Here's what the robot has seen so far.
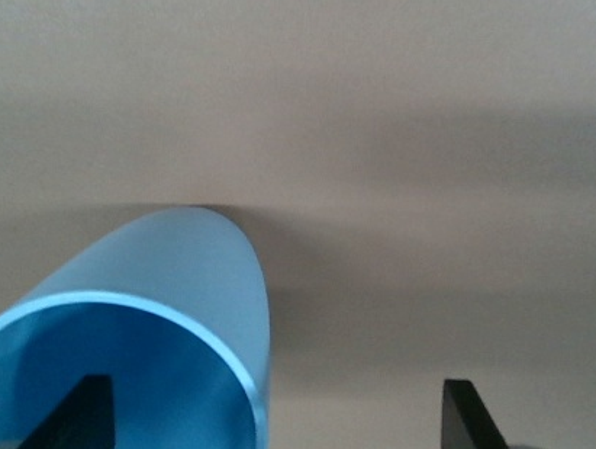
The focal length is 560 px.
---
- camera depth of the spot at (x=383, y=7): 7.8 inches
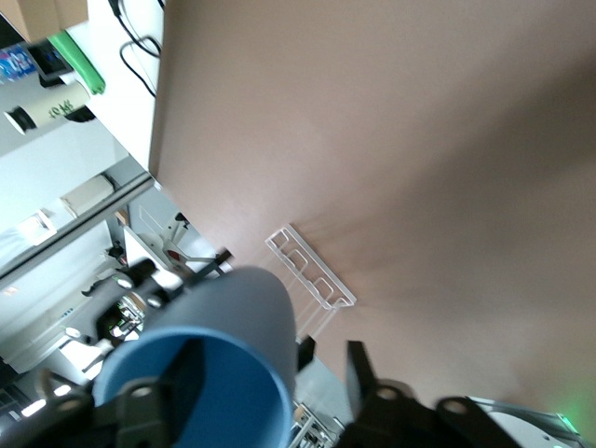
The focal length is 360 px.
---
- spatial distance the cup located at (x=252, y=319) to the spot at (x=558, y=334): 20.3 inches
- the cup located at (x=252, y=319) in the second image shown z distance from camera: 5.7 inches
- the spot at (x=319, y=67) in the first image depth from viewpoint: 8.1 inches
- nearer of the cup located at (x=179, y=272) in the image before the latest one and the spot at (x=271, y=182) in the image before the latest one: The cup located at (x=179, y=272) in the image before the latest one
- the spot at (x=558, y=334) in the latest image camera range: 19.2 inches
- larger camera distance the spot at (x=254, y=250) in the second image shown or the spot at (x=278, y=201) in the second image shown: The spot at (x=254, y=250) in the second image shown
